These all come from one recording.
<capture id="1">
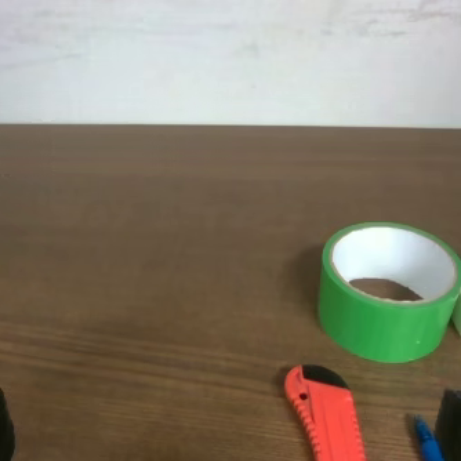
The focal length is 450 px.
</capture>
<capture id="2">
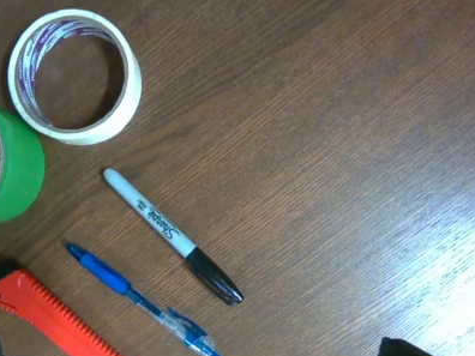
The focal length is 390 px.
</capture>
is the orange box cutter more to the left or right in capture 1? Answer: Right.
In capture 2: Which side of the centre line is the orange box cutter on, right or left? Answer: Left.
